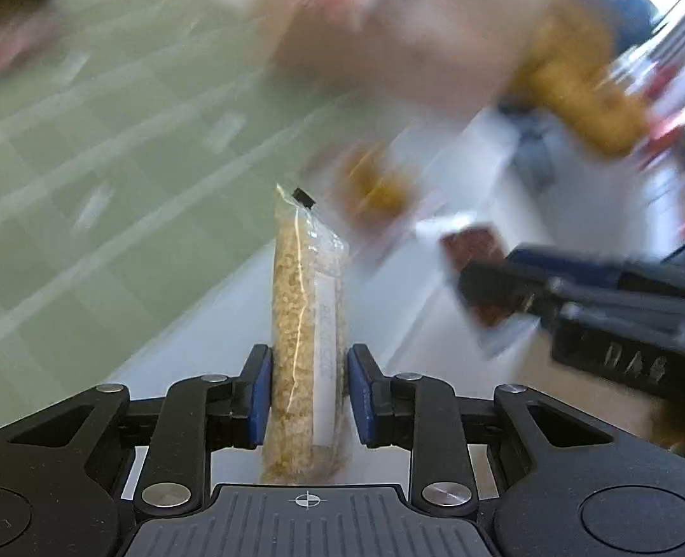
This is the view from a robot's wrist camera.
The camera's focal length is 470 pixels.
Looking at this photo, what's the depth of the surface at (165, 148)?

24.8 centimeters

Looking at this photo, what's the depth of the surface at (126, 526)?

5.5 centimeters

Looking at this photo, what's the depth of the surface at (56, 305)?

18.2 centimeters

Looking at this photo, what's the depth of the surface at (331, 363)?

13.4 centimeters

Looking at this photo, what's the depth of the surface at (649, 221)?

262.4 centimeters

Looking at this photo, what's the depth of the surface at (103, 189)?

21.8 centimeters

